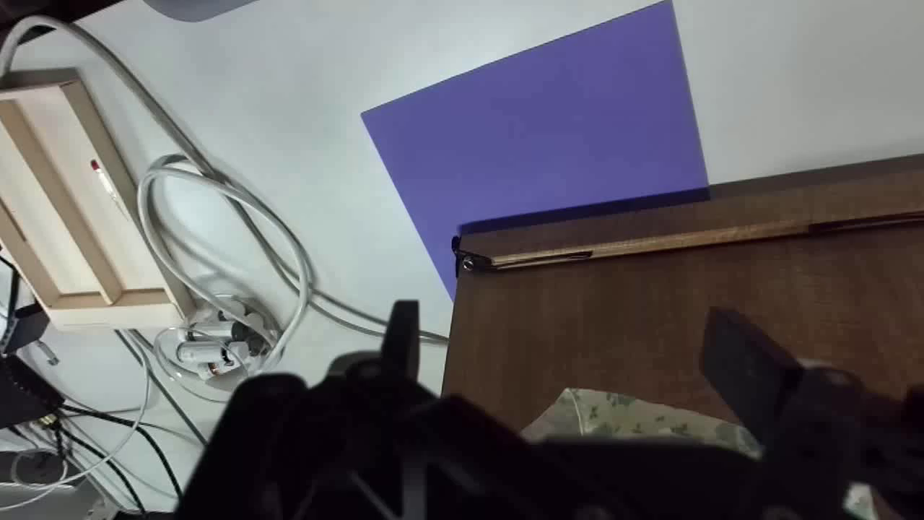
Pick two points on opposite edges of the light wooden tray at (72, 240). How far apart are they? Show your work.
True size ≈ 28.2 cm
Edge pixels: (6, 90), (123, 327)
Apparent size = √((123 − 6)² + (327 − 90)²) = 264 px
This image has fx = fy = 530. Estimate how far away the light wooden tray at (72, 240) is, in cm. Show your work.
Distance = focal length × true size / apparent size = 530 × 28.2 / 264 = 56.6 cm
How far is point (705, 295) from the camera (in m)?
0.388
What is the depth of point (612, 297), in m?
0.413
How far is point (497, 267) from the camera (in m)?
0.462
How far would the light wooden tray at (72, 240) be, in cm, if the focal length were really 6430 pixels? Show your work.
Distance = focal length × true size / apparent size = 6430 × 28.2 / 264 = 686.8 cm
